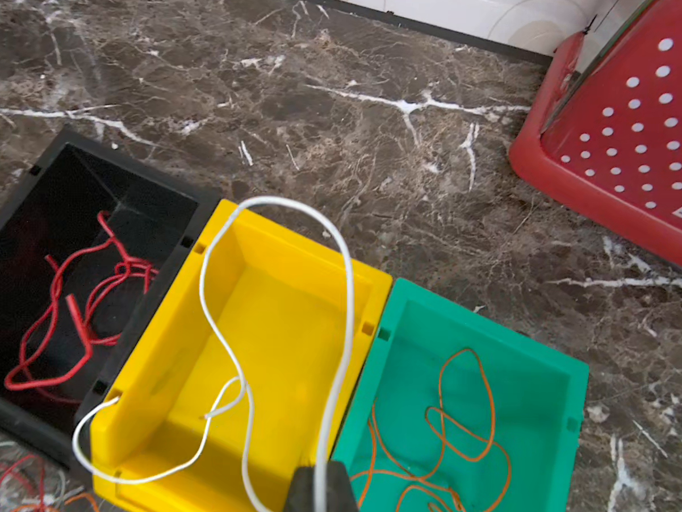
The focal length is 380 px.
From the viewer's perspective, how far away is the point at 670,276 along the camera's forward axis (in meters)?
0.342

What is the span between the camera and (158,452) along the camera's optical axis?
0.252m

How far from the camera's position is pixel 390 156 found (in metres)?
0.359

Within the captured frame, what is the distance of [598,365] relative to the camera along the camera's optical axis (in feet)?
1.015

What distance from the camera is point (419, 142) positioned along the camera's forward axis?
36.8 centimetres

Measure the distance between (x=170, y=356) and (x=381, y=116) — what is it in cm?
27.4

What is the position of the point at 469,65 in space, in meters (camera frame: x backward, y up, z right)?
(-0.406, 0.181, 0.131)

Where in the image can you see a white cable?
(351,305)

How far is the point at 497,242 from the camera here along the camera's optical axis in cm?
33.8

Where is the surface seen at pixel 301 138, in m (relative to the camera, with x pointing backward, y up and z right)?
(-0.357, 0.101, -0.038)

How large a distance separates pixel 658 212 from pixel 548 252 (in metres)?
0.077

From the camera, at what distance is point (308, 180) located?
13.49 inches

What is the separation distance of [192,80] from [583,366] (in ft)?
1.265

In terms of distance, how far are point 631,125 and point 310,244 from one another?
0.754ft

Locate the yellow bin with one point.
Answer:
[282, 313]

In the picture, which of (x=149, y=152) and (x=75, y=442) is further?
(x=149, y=152)

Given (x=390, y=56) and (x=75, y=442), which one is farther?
(x=390, y=56)

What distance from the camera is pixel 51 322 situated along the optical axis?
27.2 cm
